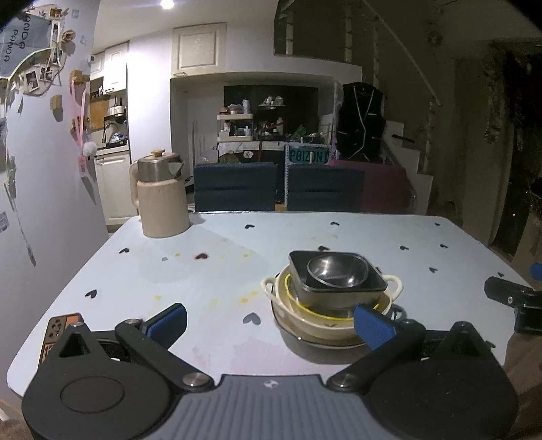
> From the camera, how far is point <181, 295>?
Roughly 44.9 cm from the viewpoint.
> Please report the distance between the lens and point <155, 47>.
I'd estimate 154.9 cm.
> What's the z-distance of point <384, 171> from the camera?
Approximately 203.0 cm.
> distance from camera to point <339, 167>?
Roughly 114.1 cm from the viewpoint.
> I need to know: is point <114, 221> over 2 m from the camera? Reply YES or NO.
YES.
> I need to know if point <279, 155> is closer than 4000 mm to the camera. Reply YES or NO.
YES.
